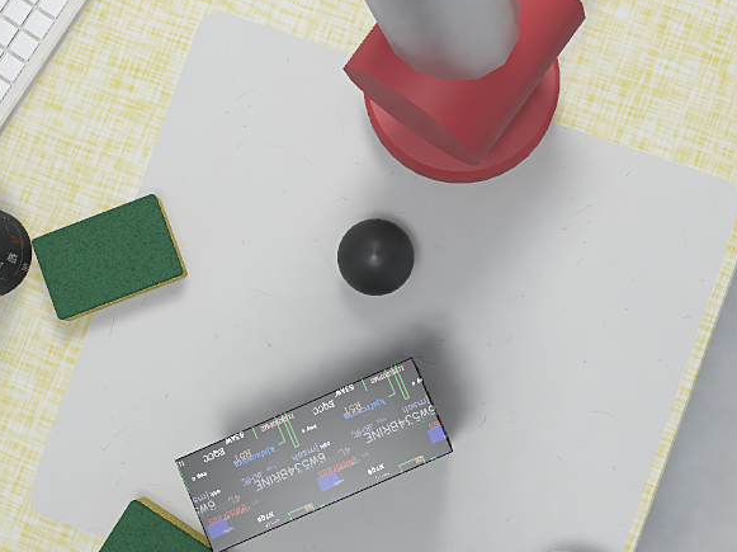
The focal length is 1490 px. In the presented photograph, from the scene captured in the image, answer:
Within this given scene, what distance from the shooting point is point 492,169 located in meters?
1.049

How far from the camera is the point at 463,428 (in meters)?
1.068

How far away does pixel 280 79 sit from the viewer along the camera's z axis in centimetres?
109.5

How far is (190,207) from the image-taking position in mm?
1090

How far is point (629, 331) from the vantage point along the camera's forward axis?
106.8cm

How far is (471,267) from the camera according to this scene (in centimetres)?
107.7

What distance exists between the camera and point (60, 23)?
1.094m

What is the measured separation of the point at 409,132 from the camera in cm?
105.2

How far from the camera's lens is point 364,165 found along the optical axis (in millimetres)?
1087
